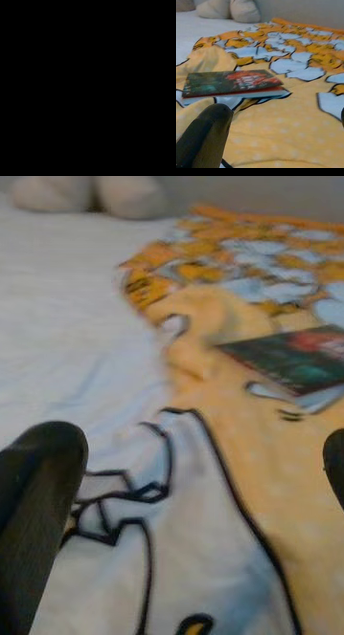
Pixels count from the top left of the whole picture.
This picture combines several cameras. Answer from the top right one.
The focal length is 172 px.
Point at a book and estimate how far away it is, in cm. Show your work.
Position in the image: (230, 83)
Edge pixels: (182, 89), (281, 82)
Size in the image = √((281 - 182)² + (89 - 82)²) = 99 px
Real size ≈ 19.5 cm
Distance from the camera = focal length · real size / size in the image = 172 · 19.5 / 99 = 33.9 cm
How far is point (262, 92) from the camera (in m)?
0.35
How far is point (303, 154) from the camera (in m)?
0.24
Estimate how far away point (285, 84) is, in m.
0.41
